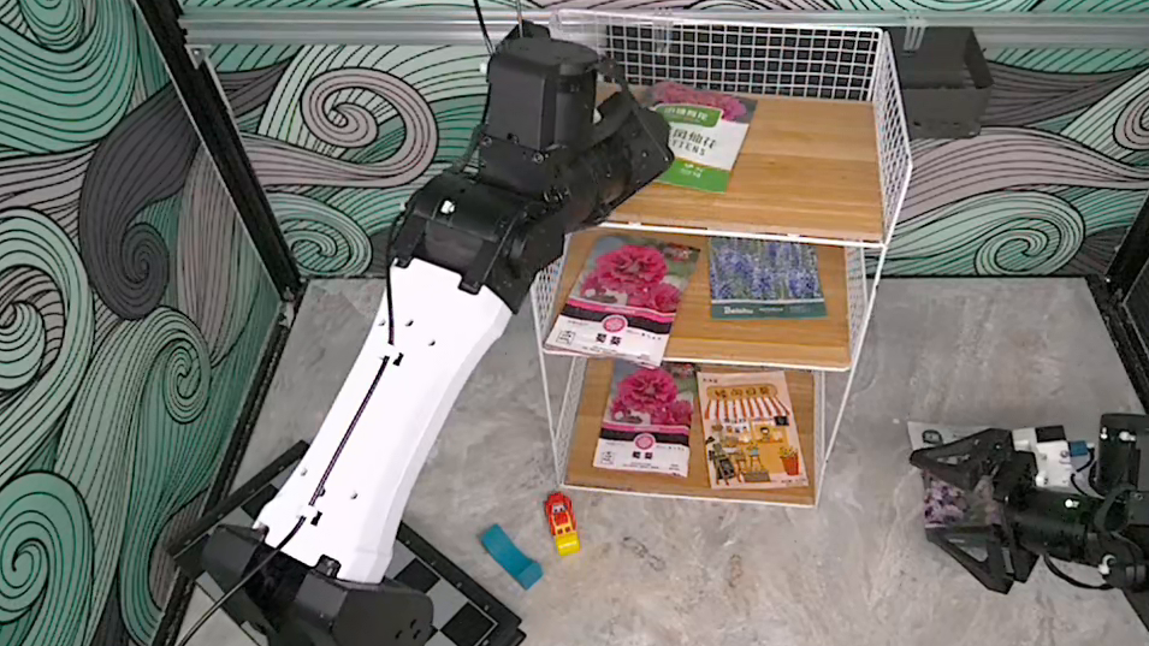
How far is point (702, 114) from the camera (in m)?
0.788
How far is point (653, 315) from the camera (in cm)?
85.1
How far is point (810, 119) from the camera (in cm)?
80.1
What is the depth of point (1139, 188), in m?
1.170
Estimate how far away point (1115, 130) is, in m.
1.102
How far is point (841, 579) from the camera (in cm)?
94.9
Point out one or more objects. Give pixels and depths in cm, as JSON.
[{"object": "red yellow toy car", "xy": [560, 509], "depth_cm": 97.8}, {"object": "teal toy block", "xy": [492, 537], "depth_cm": 97.7}, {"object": "black box on rail", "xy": [946, 81], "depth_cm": 97.5}]
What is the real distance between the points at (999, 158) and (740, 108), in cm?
48.2
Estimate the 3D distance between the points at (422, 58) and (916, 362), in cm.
72.2
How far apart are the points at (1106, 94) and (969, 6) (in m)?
0.223
